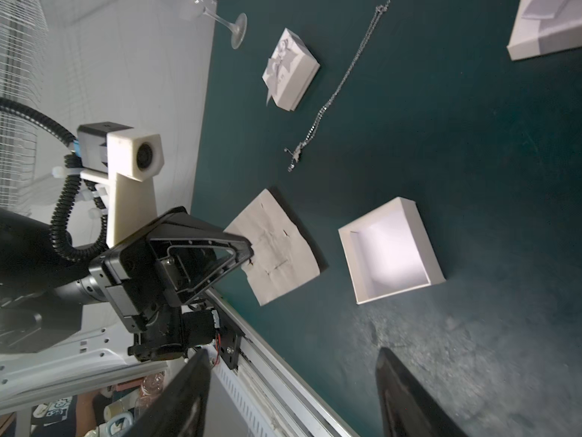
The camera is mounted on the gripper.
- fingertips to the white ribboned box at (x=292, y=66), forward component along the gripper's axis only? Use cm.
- About 34.6 cm along the axis.
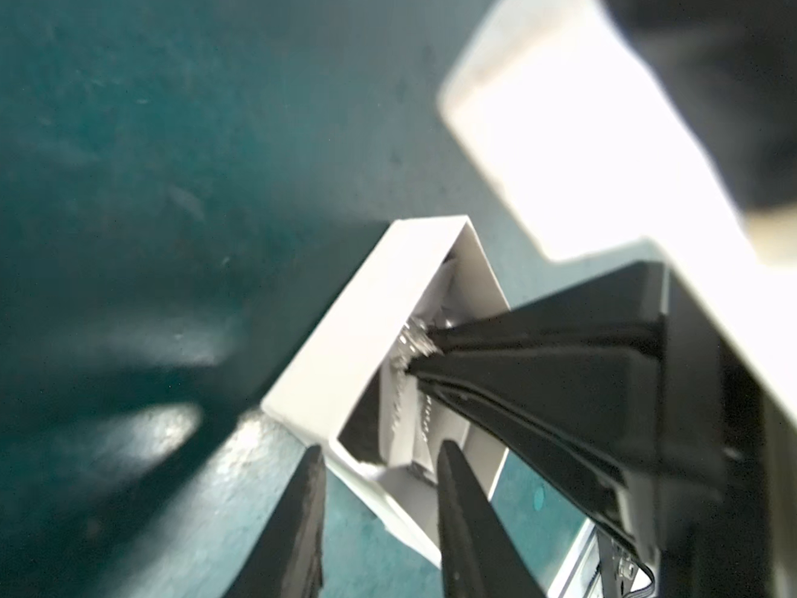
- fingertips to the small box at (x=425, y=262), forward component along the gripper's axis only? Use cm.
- About 4.4 cm along the axis.
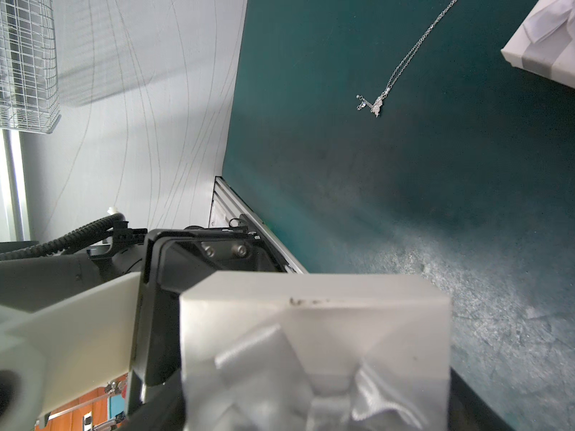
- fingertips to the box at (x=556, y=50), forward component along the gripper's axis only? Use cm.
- About 12.8 cm along the axis.
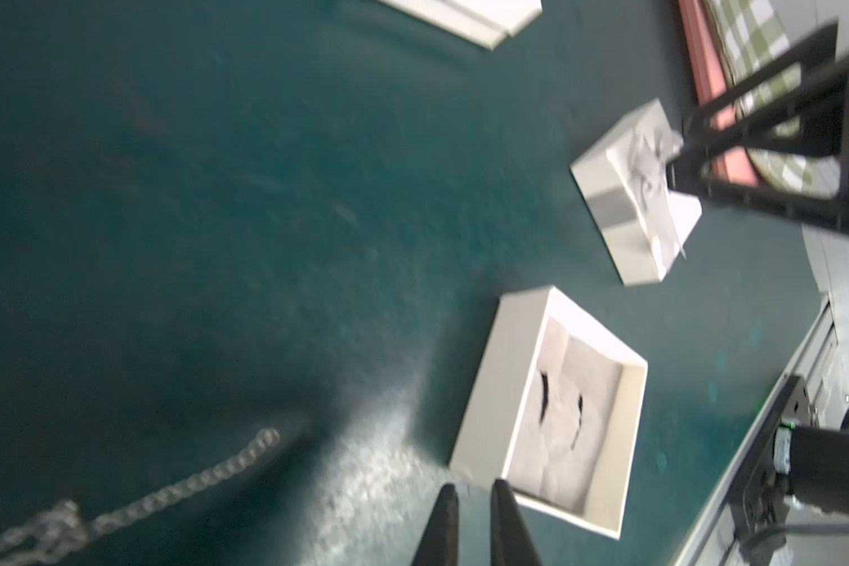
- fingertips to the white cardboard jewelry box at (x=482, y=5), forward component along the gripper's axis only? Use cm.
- About 12.4 cm along the axis.
